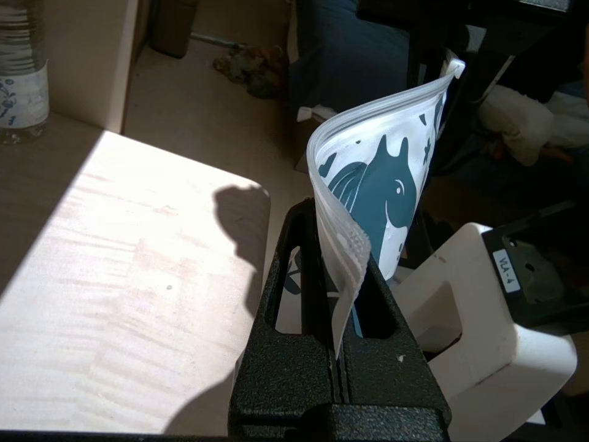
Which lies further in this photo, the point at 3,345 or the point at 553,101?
the point at 553,101

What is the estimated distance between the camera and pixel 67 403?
267mm

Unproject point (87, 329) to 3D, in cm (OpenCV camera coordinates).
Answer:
(-16.1, 8.4, 30.2)

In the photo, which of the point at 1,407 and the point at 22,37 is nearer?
the point at 1,407

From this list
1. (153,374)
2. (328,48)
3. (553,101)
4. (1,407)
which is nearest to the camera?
(1,407)

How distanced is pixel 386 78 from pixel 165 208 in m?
1.248

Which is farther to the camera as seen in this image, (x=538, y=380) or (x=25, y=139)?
(x=25, y=139)

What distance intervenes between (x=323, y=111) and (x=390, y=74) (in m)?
0.270

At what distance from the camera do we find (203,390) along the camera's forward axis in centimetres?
31.2

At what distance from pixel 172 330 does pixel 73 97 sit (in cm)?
26.9

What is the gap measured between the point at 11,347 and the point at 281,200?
1.426 m

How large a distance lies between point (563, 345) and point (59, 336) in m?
0.382

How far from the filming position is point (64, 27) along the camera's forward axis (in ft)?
1.162

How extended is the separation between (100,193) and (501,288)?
14.68 inches

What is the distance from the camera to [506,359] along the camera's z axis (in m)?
0.301

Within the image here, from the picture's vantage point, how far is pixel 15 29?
12.29 inches

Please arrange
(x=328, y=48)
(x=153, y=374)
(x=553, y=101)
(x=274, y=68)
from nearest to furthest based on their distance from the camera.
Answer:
(x=153, y=374) < (x=328, y=48) < (x=553, y=101) < (x=274, y=68)

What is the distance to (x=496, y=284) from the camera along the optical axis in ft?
1.087

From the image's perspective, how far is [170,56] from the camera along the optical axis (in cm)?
199.4

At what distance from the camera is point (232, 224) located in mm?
429

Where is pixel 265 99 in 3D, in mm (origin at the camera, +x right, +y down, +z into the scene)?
(-154, -647, 2111)

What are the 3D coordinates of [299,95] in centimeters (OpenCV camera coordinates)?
(1.8, -48.5, 154.1)

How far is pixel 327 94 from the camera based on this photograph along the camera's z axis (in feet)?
4.881
